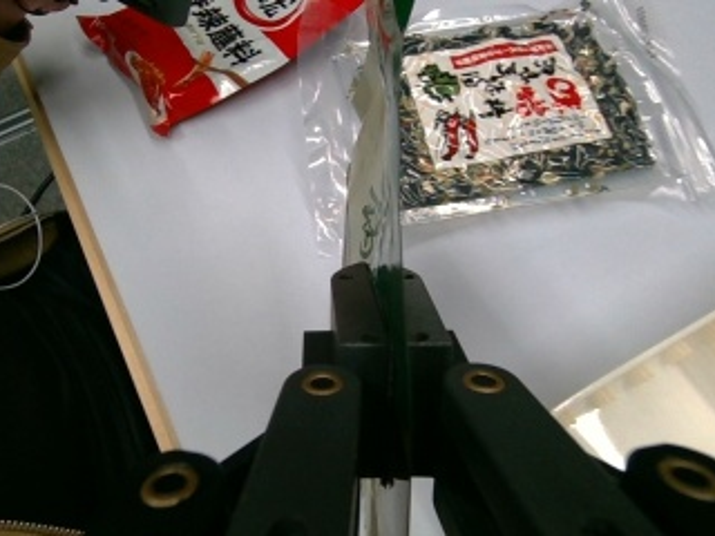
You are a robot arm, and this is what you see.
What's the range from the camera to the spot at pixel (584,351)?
Roughly 0.288 m from the viewpoint.

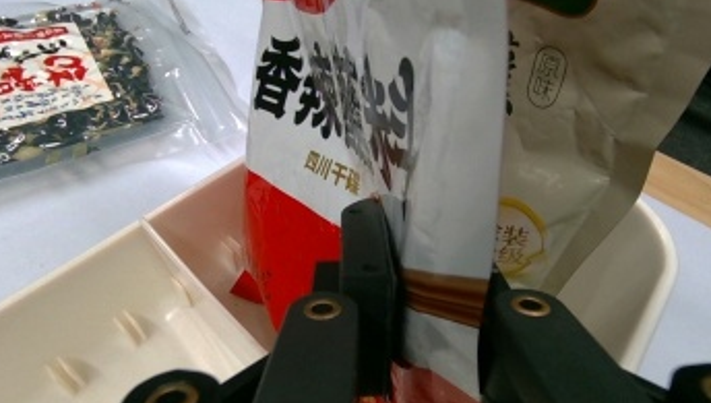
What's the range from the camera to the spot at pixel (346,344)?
Roughly 0.061 m from the viewpoint.

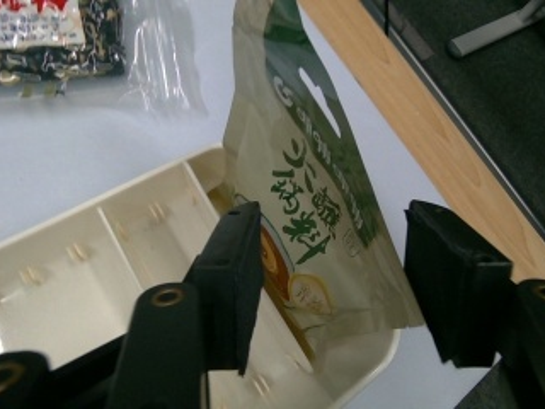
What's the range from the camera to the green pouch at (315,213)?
Roughly 0.157 m from the viewpoint.

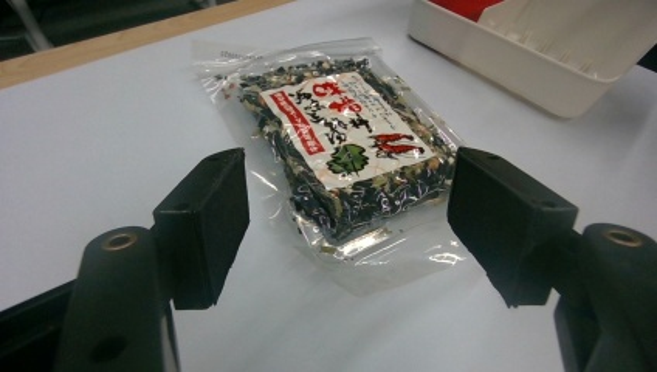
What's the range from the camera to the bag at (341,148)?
Roughly 0.250 m from the viewpoint.

